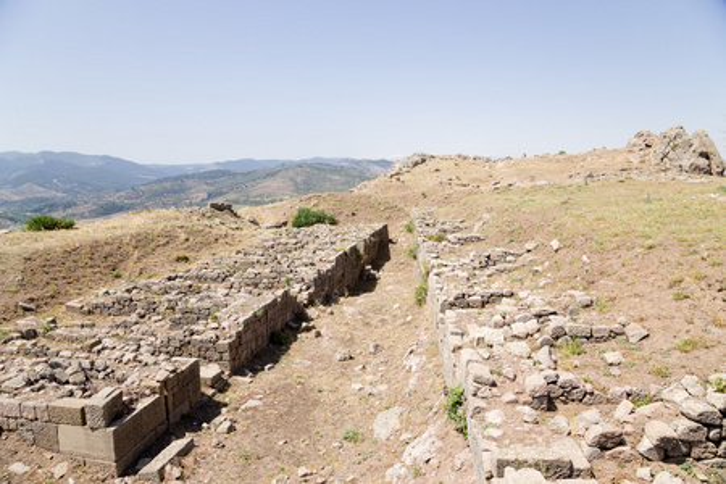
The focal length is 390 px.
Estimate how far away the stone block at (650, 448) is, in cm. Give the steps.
Edges: (639, 442), (662, 460)
Real span: about 33.9 cm
Span in pixels = sqrt((662 - 639)^2 + (460 - 442)^2) = 29 px
Depth = focal length * real span / span in pixels = 390 * 33.9 / 29 = 455.9 cm
